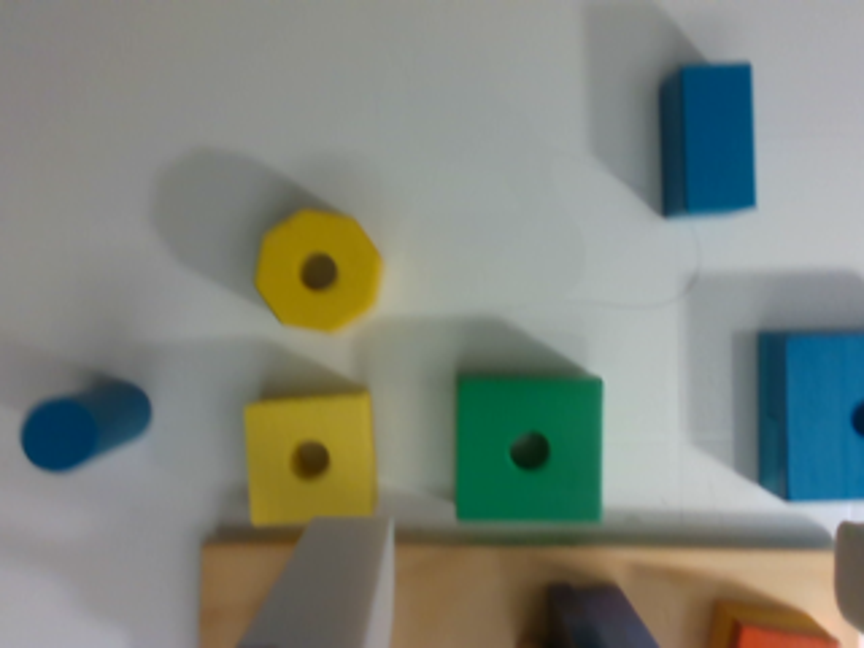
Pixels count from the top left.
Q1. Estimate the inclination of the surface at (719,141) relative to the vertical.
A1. 89°

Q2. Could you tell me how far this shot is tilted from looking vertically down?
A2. 2°

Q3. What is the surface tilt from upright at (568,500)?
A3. 88°

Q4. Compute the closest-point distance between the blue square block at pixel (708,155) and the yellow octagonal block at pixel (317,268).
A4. 4.8 inches

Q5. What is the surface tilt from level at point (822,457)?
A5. 2°

